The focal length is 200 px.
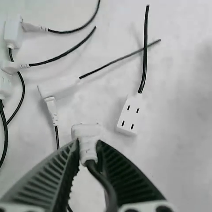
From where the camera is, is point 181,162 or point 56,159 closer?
point 56,159

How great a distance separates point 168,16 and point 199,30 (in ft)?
0.147

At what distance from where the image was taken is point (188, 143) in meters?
0.257

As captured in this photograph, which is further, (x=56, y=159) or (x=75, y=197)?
(x=75, y=197)

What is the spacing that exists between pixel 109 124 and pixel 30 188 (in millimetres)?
182

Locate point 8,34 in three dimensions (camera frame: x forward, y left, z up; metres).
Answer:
(0.278, 0.140, 0.102)

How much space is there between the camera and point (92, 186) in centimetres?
25.3

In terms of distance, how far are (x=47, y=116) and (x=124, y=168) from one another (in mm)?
187

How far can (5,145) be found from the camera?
257 millimetres

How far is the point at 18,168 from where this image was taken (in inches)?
10.26

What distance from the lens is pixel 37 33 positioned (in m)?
0.281

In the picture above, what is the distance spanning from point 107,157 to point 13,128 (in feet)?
0.653

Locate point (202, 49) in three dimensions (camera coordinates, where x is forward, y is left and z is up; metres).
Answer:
(0.270, -0.124, 0.074)

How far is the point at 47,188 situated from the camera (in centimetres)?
8.6

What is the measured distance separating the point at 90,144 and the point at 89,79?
0.161m

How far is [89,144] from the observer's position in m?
0.124

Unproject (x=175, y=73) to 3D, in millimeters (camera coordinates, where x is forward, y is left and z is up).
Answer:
(268, -90, 42)

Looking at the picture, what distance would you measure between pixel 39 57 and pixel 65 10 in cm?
7.8

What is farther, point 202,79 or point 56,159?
point 202,79

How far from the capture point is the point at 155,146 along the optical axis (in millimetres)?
259

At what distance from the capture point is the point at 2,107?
0.262 meters
